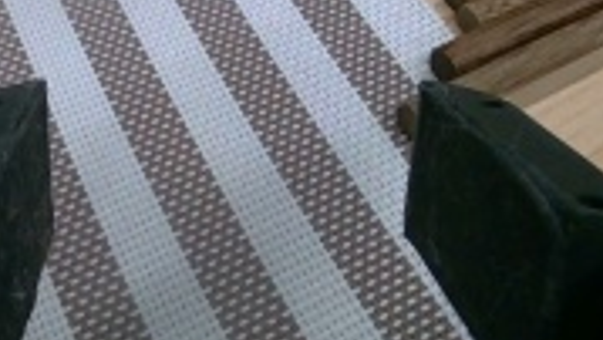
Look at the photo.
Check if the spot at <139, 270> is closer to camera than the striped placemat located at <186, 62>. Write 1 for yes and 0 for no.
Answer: 1
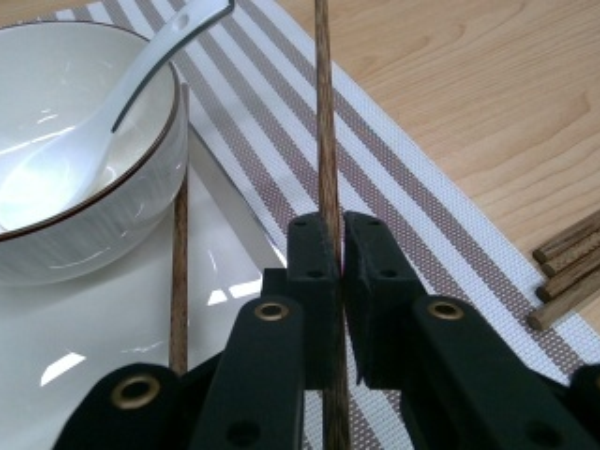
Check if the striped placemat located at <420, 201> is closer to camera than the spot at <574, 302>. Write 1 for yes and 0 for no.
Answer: 0
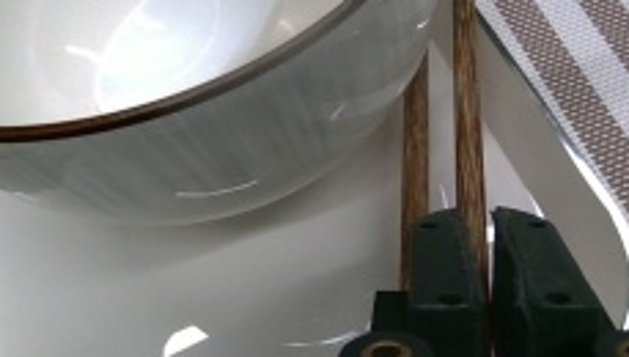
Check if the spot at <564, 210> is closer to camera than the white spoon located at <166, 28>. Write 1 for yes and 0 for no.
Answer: 1
